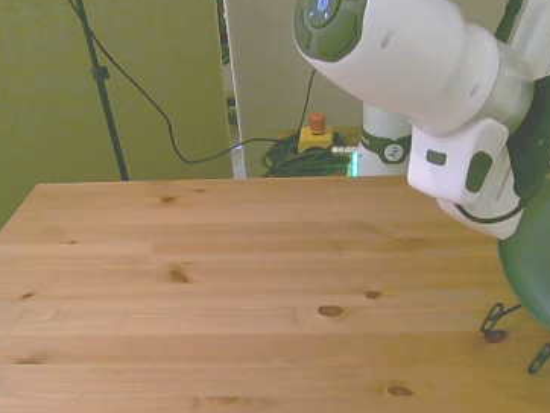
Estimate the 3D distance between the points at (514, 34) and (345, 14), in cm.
18.0
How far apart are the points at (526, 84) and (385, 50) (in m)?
0.14
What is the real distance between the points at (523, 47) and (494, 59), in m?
0.07
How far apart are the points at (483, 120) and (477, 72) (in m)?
0.04
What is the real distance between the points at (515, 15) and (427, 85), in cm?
13.1
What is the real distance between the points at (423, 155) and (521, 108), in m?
0.08
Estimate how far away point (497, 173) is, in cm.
49.3
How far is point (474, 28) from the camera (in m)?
0.43
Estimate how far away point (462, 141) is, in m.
0.45
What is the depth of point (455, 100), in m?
0.42
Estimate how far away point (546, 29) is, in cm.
47.0
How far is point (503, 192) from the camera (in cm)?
50.0
